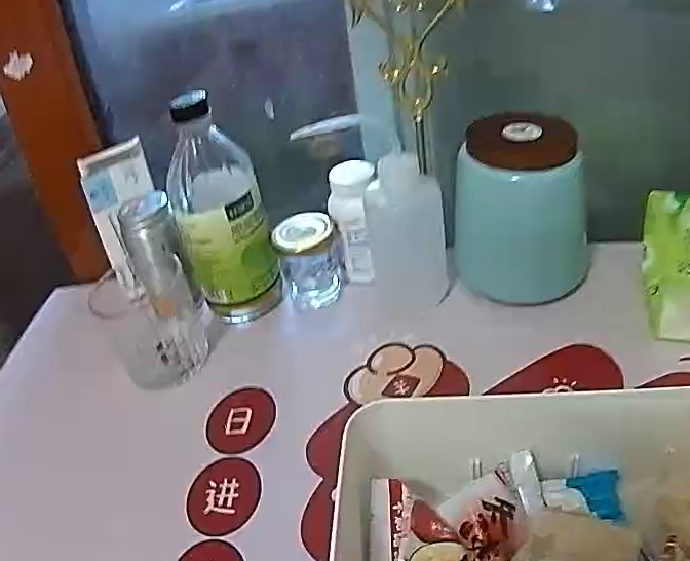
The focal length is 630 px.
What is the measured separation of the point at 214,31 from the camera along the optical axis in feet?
1.684

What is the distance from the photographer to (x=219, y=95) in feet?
1.798

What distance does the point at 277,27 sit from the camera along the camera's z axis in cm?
50.8

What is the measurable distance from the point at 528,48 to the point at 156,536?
475 mm

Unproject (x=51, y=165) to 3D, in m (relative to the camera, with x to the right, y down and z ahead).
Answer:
(-0.293, -0.122, 0.575)

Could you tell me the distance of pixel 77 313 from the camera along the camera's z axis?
0.622 meters

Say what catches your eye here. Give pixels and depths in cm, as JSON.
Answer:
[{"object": "pink printed table", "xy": [64, 418], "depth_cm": 50.0}]

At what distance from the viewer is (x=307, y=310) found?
548 mm

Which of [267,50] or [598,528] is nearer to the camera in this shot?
[598,528]

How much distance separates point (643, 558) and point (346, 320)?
30.9 centimetres

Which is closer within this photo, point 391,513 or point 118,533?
point 391,513

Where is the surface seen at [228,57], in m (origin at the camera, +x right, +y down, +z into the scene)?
(-0.107, -0.197, 0.527)

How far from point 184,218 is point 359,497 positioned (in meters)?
0.276

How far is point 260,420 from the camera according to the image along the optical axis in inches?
17.96

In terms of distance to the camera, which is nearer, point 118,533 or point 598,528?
point 598,528

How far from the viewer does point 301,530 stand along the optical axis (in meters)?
0.374

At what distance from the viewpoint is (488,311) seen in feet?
1.653

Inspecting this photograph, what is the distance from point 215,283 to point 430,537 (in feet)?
0.984
